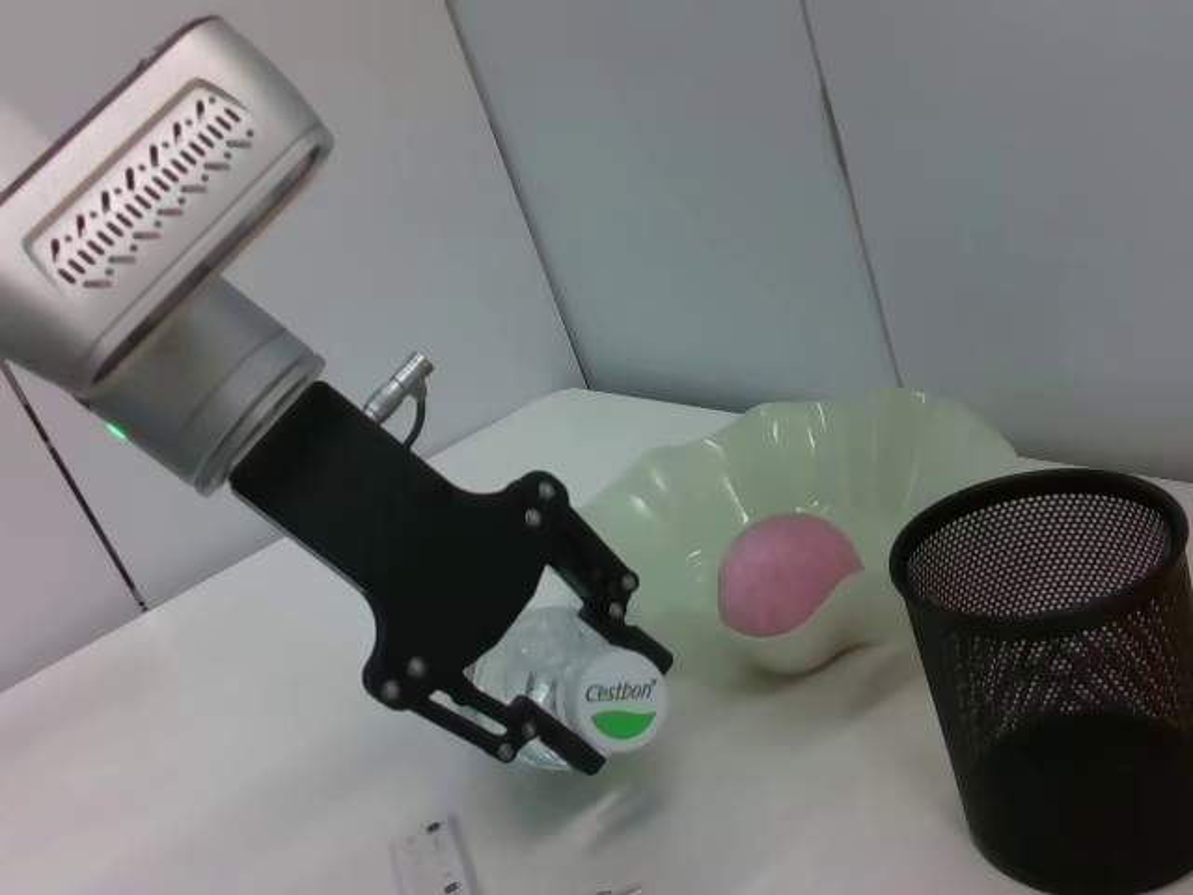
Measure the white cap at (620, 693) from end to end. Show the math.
Real span ≈ 3.4 cm
Opposite edges: (583, 738), (648, 661)
Span in the image = √((648 - 583)² + (738 - 661)²) = 101 px
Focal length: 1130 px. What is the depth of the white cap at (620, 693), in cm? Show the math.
Depth = focal length · real span / span in the image = 1130 · 3.4 / 101 = 38.0 cm
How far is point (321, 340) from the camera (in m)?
0.877
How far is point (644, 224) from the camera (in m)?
0.806
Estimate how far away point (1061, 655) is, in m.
0.306
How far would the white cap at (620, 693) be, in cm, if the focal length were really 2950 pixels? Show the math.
Depth = focal length · real span / span in the image = 2950 · 3.4 / 101 = 99.3 cm
